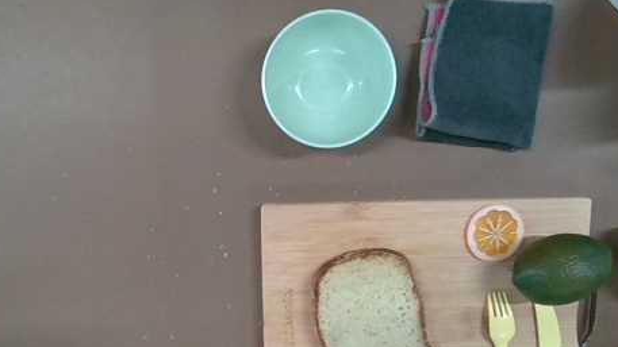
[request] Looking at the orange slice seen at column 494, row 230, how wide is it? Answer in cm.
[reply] 5.7 cm
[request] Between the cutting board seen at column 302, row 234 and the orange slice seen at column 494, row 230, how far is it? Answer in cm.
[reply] 19.0 cm
